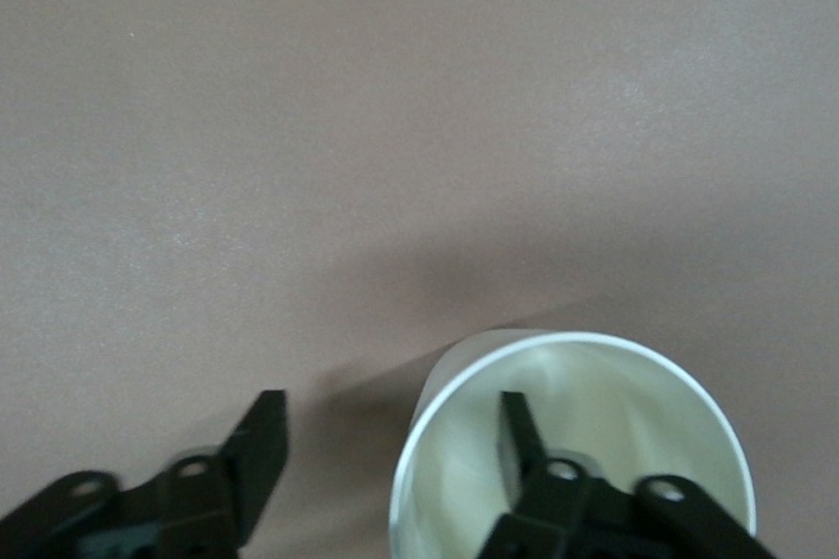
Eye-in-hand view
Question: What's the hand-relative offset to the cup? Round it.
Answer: right by 7 centimetres, up by 1 centimetre and forward by 1 centimetre

